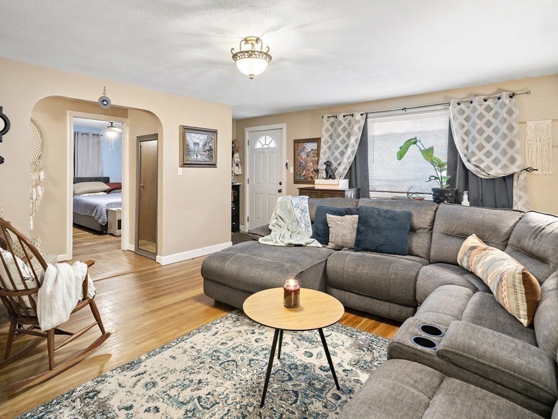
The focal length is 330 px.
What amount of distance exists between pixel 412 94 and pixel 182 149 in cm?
335

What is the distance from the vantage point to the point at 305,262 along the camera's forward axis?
297 centimetres

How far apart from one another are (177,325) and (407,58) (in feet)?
10.6

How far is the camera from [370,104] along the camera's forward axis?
17.3ft

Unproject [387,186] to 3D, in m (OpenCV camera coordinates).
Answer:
(1.65, -0.35, 5.19)

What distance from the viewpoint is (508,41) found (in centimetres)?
291

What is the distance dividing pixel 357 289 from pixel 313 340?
27.1 inches

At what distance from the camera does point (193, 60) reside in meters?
3.25

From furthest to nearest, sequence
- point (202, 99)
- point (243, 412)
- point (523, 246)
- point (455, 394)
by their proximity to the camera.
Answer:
point (202, 99), point (523, 246), point (243, 412), point (455, 394)

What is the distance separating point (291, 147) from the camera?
6.25m

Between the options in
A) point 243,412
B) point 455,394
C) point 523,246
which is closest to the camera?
point 455,394

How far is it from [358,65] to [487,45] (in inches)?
43.4

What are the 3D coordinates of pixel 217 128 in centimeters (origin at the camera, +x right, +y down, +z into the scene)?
(-99, -129, 532)

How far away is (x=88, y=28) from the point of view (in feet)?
8.23

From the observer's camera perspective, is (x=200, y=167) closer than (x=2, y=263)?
No

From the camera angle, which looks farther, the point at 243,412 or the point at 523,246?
the point at 523,246

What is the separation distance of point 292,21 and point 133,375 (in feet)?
8.61

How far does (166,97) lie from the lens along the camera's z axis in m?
4.55

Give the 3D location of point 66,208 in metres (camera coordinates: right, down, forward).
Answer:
(-3.10, -0.02, 4.74)

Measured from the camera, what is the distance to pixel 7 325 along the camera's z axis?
2.73 metres

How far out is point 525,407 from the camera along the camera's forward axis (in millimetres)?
1261

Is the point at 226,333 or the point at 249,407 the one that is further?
the point at 226,333

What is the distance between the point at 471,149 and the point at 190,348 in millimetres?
3999
